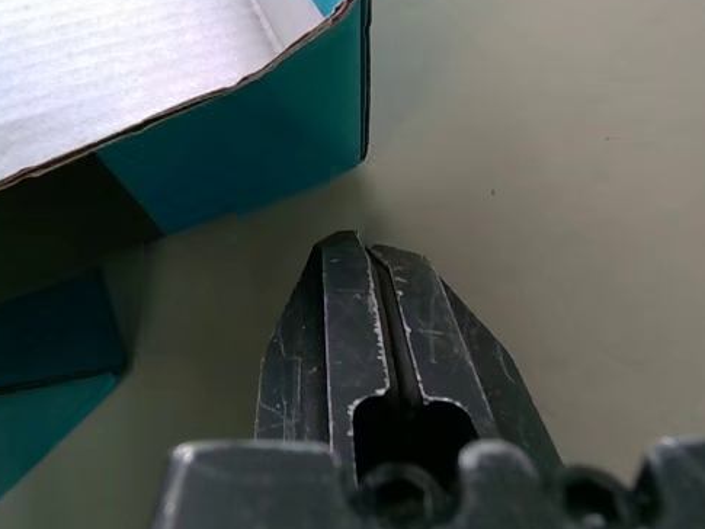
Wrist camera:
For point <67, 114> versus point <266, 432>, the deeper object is point <67, 114>.
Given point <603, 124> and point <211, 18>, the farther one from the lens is point <211, 18>.
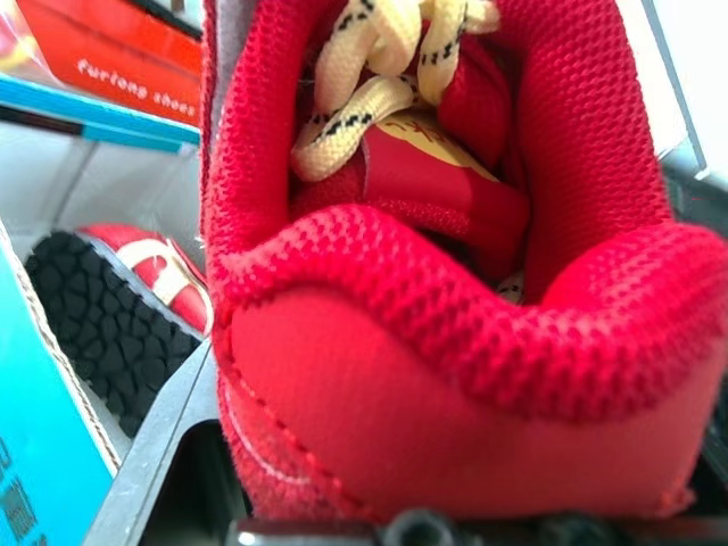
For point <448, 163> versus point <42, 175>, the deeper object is point <42, 175>.
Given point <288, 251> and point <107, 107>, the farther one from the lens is point <107, 107>.
